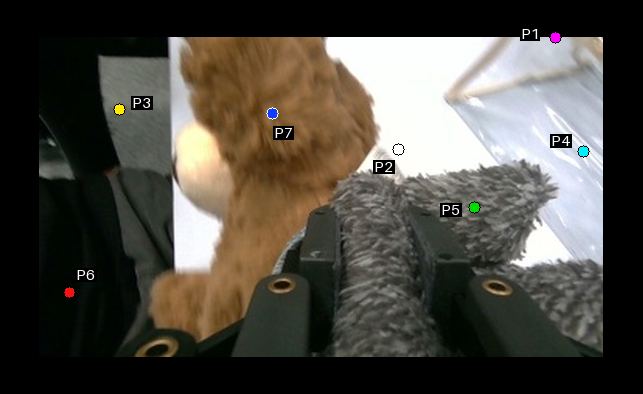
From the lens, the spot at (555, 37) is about 43.1 centimetres away.
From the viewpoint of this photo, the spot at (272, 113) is 14.8 centimetres away.
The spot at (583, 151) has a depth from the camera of 31.4 centimetres.
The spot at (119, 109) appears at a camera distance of 133.7 centimetres.
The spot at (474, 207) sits 9.4 centimetres from the camera.
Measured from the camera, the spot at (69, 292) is 28.2 centimetres away.
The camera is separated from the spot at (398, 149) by 31.4 centimetres.
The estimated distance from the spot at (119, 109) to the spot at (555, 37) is 141.8 centimetres.
